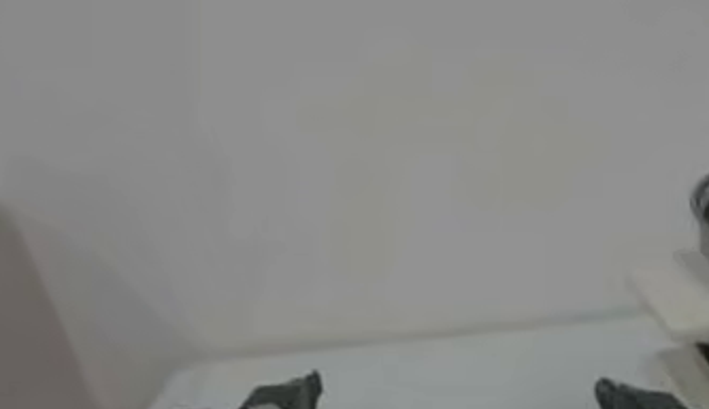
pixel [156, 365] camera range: 82.2 cm
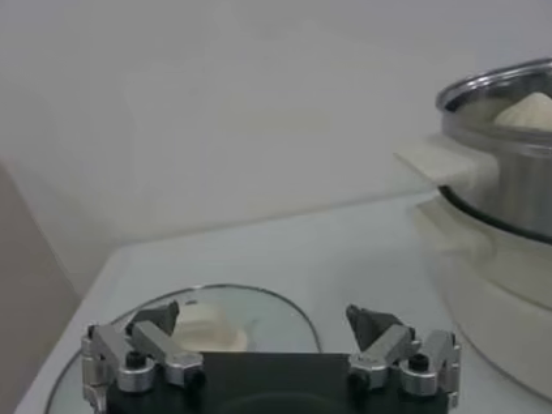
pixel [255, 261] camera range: 62.6 cm
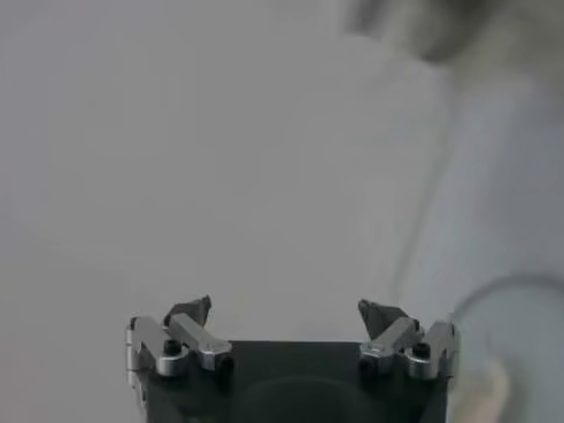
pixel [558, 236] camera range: 29.9 cm
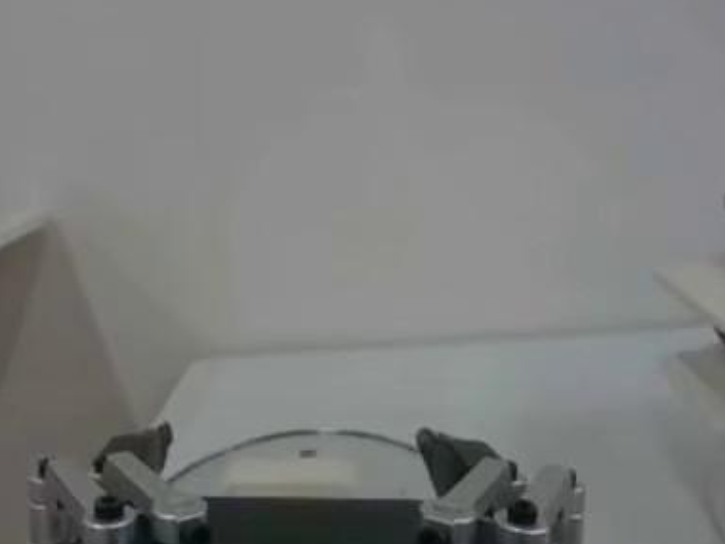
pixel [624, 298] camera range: 72.8 cm
